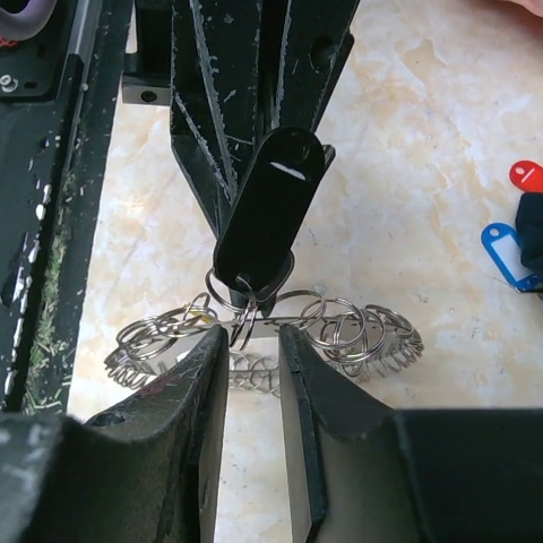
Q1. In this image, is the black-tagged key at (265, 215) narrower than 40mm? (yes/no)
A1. Yes.

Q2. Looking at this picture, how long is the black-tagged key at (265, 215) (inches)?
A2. Approximately 2.0in.

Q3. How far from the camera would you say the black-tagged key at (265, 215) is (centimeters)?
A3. Estimated at 13.0cm.

